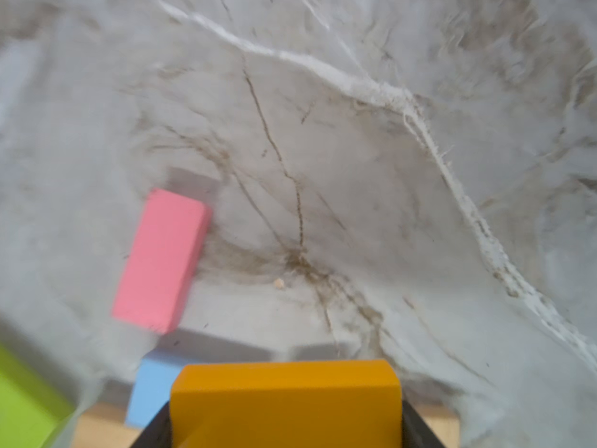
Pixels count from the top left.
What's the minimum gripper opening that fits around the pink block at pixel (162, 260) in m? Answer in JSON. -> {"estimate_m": 0.030}
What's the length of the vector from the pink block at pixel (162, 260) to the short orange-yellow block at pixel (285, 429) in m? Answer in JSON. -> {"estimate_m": 0.096}
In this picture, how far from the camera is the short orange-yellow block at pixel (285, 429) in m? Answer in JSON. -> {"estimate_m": 0.081}
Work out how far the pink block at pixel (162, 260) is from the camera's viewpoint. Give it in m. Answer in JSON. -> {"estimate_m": 0.149}
